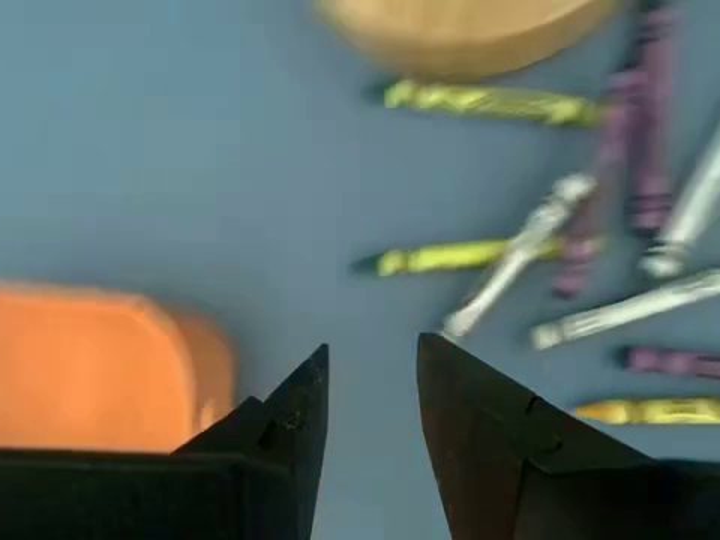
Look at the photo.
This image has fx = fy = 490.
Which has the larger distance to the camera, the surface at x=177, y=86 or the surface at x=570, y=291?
The surface at x=177, y=86.
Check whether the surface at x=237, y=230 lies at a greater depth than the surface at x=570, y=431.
Yes.
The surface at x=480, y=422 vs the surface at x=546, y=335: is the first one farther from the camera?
No.
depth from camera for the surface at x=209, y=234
About 0.209m.
